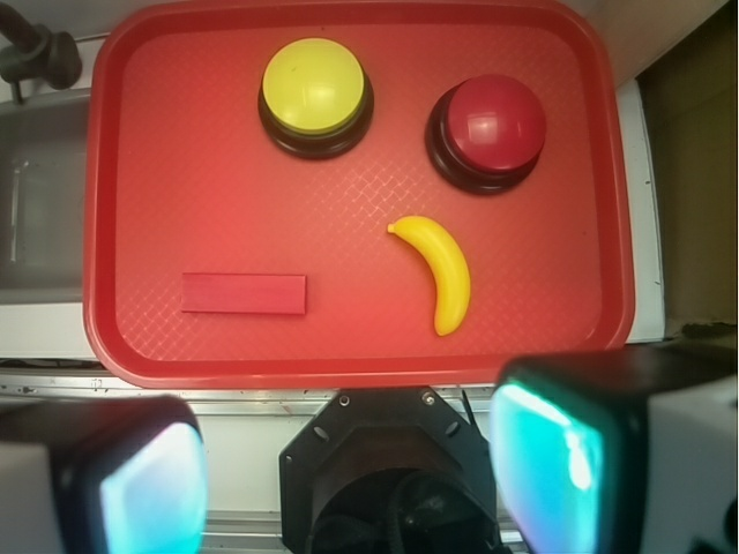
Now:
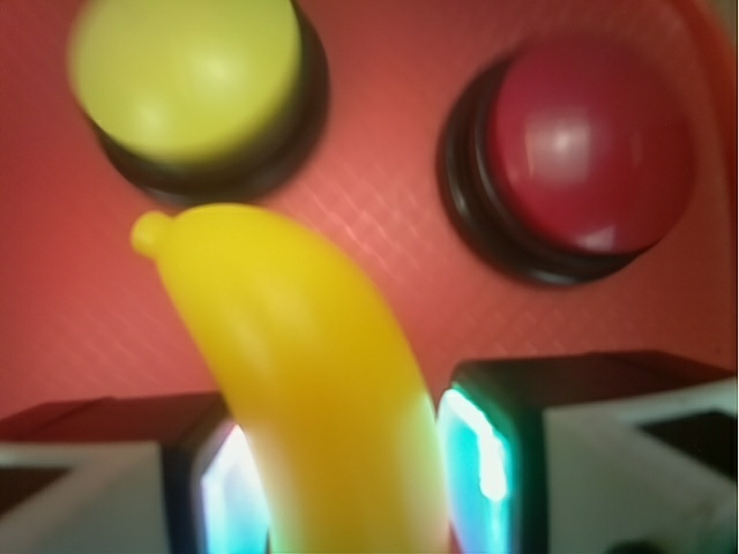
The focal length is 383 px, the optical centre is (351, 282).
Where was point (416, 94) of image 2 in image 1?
[415, 104]
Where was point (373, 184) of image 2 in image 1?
[395, 148]
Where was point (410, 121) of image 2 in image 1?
[413, 117]
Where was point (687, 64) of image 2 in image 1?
[568, 79]
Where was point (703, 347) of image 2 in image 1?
[573, 232]
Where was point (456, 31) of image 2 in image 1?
[436, 71]
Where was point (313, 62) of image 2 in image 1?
[367, 90]
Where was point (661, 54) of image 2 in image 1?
[551, 75]
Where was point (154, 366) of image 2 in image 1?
[289, 237]
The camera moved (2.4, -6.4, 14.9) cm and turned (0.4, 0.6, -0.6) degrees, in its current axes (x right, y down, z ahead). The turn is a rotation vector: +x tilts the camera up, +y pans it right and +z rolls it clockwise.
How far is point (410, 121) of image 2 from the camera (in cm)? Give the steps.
Match in image 1: (413, 117)
Lens distortion: small
Corrected for the turn = (413, 117) rotated by (-0.4, -0.6, 0.6) degrees = (410, 121)
Shift in x = 410 - 410 = 0 px, too small to triangulate
Depth: about 14.6 cm
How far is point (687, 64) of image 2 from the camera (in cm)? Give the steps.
Match in image 1: (568, 79)
Lens distortion: too large to triangulate
Depth: about 15.4 cm
